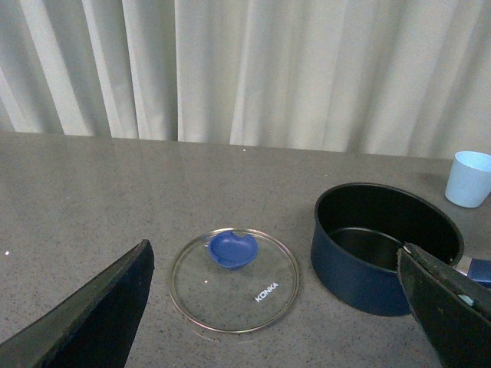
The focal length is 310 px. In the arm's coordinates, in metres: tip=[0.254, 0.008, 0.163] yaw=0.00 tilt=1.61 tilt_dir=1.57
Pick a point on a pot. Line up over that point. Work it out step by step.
Pot: at (365, 220)
Where the gripper would land: below the image
Offset right in the image ≈ 0.186 m
Offset up in the image ≈ 0.314 m
Image right, in the arm's axes = (cos(yaw), sin(yaw)) = (cos(0.00), sin(0.00)) = (1.000, 0.000)
Image up, in the arm's axes = (-sin(yaw), cos(yaw)) = (0.000, 1.000)
Move = offset right · image right + offset up · image up = 0.186 · (1.000, 0.000) + 0.314 · (0.000, 1.000) = (0.186, 0.314) m
New position = tip + move = (0.254, 0.008) + (0.186, 0.314) = (0.440, 0.322) m
Distance to move = √(0.186² + 0.314²) = 0.365 m
Lined up before the move (within 0.02 m)? 0.365 ≥ 0.02, so no
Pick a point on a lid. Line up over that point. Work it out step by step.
Lid: at (235, 290)
Where the gripper would land: below the image
Offset right in the image ≈ -0.012 m
Offset up in the image ≈ 0.197 m
Image right, in the arm's axes = (cos(yaw), sin(yaw)) = (cos(0.00), sin(0.00)) = (1.000, 0.000)
Image up, in the arm's axes = (-sin(yaw), cos(yaw)) = (0.000, 1.000)
Move = offset right · image right + offset up · image up = -0.012 · (1.000, 0.000) + 0.197 · (0.000, 1.000) = (-0.012, 0.197) m
New position = tip + move = (0.254, 0.008) + (-0.012, 0.197) = (0.242, 0.205) m
Distance to move = √((-0.012)² + 0.197²) = 0.197 m
Lined up before the move (within 0.02 m)? 0.197 ≥ 0.02, so no
